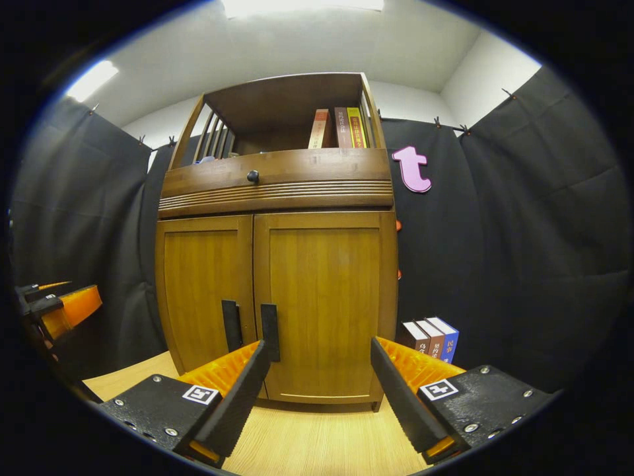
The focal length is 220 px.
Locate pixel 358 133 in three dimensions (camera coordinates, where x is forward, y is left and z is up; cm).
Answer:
(58.9, -13.3, 37.8)

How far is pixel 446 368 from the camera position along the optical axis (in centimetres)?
7.8

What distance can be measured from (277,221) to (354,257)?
17.3 cm

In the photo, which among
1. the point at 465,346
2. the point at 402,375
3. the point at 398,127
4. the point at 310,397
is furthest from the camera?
the point at 398,127

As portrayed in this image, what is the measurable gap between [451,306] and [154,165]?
2038 mm

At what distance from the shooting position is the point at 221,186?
0.44m

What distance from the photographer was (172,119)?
3.734 feet

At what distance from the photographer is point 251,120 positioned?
2.578ft

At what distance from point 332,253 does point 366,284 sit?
0.09 m

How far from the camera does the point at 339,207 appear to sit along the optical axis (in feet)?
1.39

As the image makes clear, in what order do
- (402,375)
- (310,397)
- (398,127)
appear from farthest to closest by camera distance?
(398,127) > (310,397) > (402,375)

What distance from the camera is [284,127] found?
34.23 inches

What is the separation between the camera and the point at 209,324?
16.21 inches

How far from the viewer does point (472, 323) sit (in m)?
0.81

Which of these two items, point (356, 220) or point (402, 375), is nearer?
point (402, 375)

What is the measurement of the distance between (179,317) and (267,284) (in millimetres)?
273

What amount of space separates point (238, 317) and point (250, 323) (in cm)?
3.7

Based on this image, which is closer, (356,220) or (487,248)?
(356,220)

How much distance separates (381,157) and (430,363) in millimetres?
452

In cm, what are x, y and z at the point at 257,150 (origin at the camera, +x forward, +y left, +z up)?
(89.4, 27.6, 47.0)

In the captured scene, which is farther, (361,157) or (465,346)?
(465,346)

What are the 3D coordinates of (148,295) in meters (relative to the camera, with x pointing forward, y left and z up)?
(0.923, 1.008, -0.381)

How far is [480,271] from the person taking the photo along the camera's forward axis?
841mm
